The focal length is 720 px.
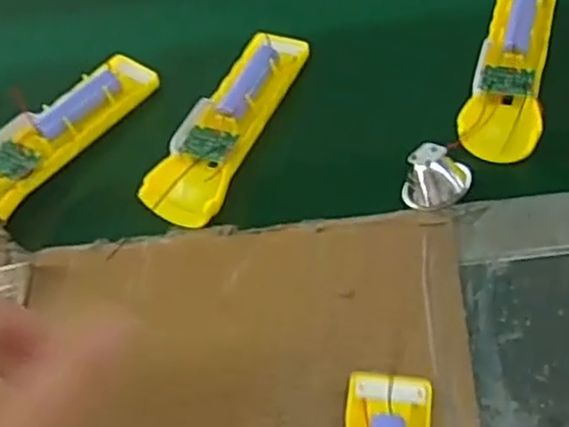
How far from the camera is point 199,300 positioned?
0.43 metres

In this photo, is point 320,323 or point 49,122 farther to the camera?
point 49,122

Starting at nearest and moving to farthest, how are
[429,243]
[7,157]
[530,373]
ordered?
[530,373]
[429,243]
[7,157]

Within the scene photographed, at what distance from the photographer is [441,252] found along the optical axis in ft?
1.34

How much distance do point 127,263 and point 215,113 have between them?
11.0 centimetres

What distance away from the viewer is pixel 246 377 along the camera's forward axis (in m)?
0.41

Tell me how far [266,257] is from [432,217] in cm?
10.1

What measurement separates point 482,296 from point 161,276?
188 millimetres

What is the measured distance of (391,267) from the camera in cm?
41.0

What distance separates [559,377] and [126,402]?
0.23m

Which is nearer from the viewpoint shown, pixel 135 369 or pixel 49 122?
pixel 135 369

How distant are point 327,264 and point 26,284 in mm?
176

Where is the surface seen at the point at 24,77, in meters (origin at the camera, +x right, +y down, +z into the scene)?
(-0.207, -0.112, 0.620)

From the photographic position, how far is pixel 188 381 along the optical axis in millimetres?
410

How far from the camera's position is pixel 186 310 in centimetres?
42.6

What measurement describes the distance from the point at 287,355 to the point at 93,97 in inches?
9.00

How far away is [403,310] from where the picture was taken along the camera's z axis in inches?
15.66

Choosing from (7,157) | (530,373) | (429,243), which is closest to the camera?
(530,373)

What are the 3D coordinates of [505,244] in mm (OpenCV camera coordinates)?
(130, 18, 407)

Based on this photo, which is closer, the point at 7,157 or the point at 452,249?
the point at 452,249

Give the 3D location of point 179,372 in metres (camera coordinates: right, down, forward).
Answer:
(-0.056, 0.087, 0.413)

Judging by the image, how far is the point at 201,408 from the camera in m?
0.40

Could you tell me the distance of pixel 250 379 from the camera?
0.40 metres
